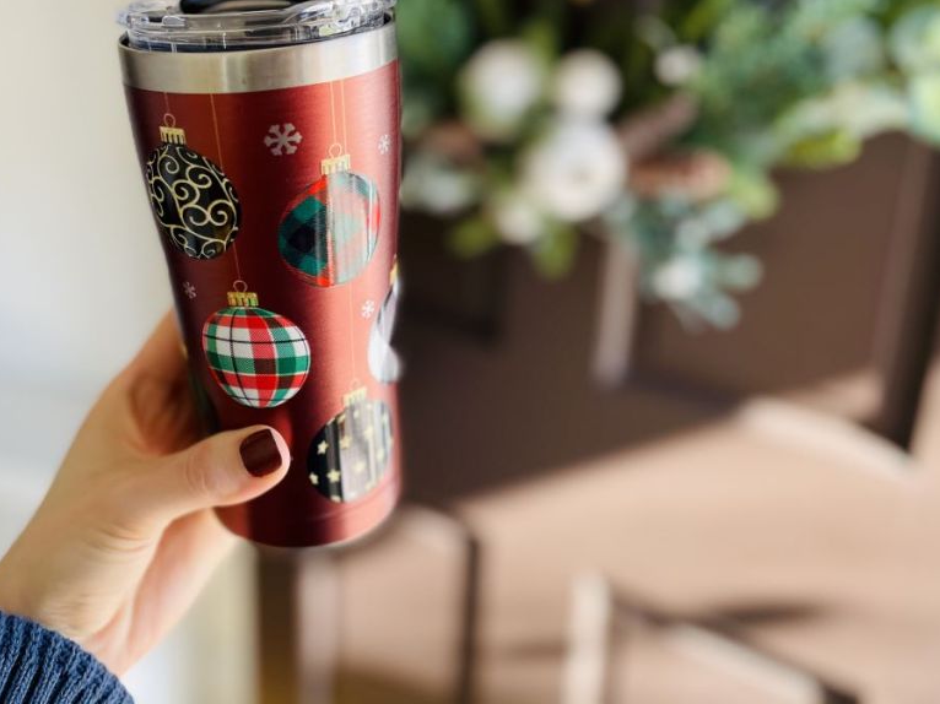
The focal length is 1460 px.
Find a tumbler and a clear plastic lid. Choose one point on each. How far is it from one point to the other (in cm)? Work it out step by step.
Tumbler: pixel (280, 229), depth ≈ 45.8 cm
Clear plastic lid: pixel (263, 15), depth ≈ 43.5 cm
Offset in the image plane ≈ 6.4 cm
Depth offset = 45.8 − 43.5 = 2.3 cm
Straight-line distance = √(offset in the image plane² + depth offset²) = √(6.4² + 2.3²) = 6.8 cm
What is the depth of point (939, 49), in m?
0.620
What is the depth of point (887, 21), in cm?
63.6
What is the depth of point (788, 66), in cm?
63.5
